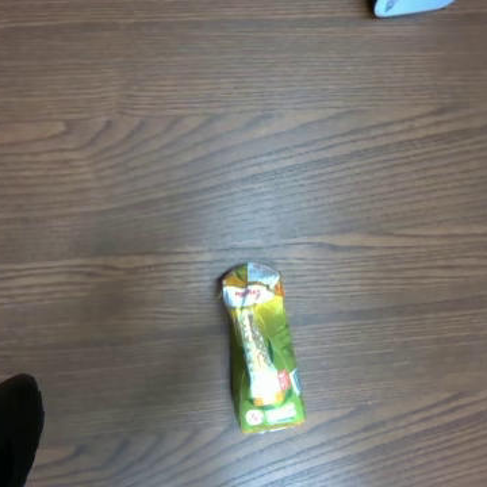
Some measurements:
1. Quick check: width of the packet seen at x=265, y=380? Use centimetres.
Approx. 5 centimetres.
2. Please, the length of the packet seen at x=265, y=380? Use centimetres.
Approx. 14 centimetres.
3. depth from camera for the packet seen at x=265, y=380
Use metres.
Approx. 0.36 metres.
